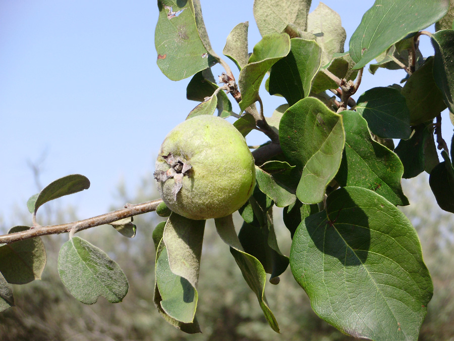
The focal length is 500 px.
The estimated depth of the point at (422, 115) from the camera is 14.2 inches.
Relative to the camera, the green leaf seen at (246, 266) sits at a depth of 12.3 inches.
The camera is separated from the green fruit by 11.3 inches.
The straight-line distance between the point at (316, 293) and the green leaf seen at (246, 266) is 1.8 inches.
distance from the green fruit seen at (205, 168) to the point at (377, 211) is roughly 4.0 inches
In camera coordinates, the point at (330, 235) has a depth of 11.9 inches.
